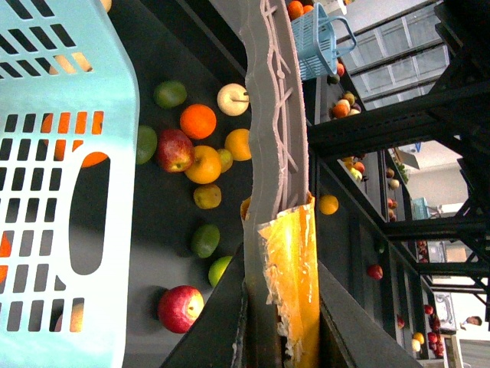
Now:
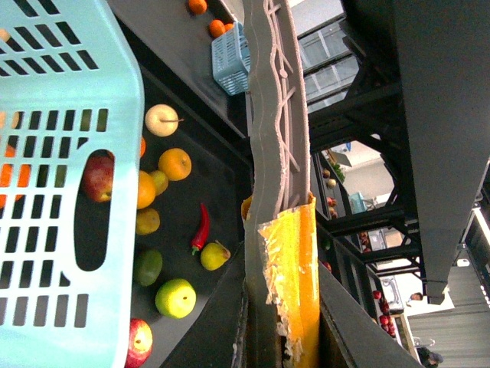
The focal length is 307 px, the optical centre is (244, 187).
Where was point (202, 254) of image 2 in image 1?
hidden
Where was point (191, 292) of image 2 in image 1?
hidden
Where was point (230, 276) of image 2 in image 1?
on the gripper
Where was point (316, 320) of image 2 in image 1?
on the gripper
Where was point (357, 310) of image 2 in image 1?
on the gripper
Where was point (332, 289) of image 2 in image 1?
on the gripper
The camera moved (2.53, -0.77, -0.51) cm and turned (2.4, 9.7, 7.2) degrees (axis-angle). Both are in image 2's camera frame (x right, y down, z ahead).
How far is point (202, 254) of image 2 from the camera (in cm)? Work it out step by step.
Match in image 1: hidden, so can't triangulate
Depth by eye ≈ 78.4 cm
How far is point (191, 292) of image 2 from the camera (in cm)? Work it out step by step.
Match in image 1: hidden, so can't triangulate
Depth by eye ≈ 64.6 cm
